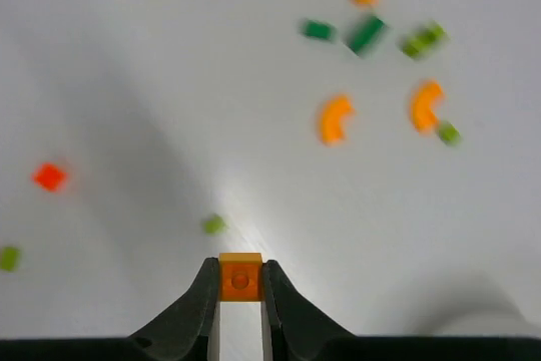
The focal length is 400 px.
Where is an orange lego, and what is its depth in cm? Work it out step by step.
Position in the image: (240, 277)
Edges: (240, 253), (240, 301)
Apparent size = 301 − 253 = 48 px
Physical size ≈ 1.6 cm
Distance from the camera = focal length × physical size / apparent size = 400 × 1.6 / 48 = 13.3 cm
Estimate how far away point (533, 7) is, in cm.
33.7
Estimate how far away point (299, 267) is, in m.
0.319
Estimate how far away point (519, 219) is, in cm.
34.5
